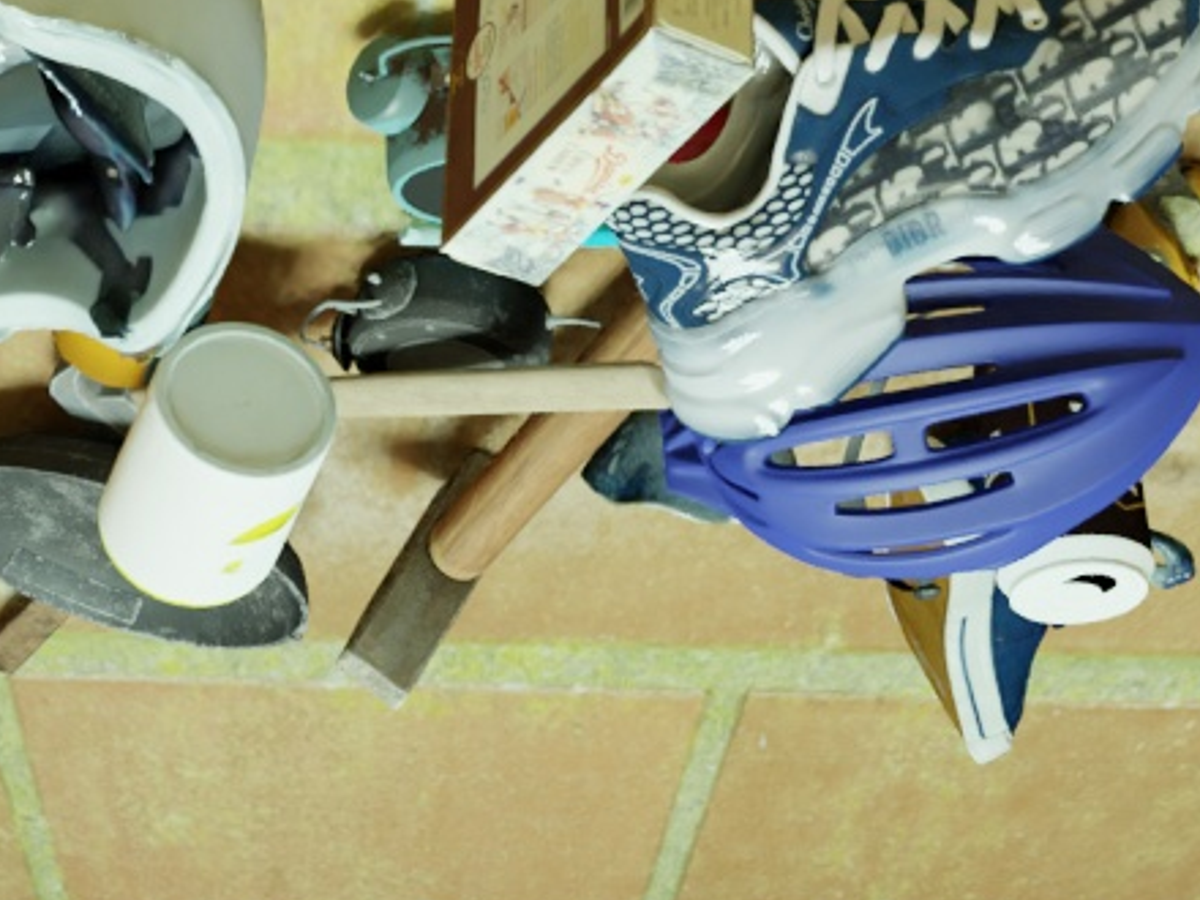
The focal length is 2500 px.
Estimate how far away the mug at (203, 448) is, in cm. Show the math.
Opposite edges: (274, 330), (160, 603)
Physical size ≈ 12.8 cm
Apparent size = √((274 - 160)² + (603 - 330)²) = 296 px
Depth = focal length × physical size / apparent size = 2500 × 12.8 / 296 = 108.1 cm
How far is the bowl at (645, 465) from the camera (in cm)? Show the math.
Opposite edges: (584, 469), (731, 521)
Physical size ≈ 7.4 cm
Apparent size = √((731 - 584)² + (521 - 469)²) = 156 px
Depth = focal length × physical size / apparent size = 2500 × 7.4 / 156 = 118.6 cm
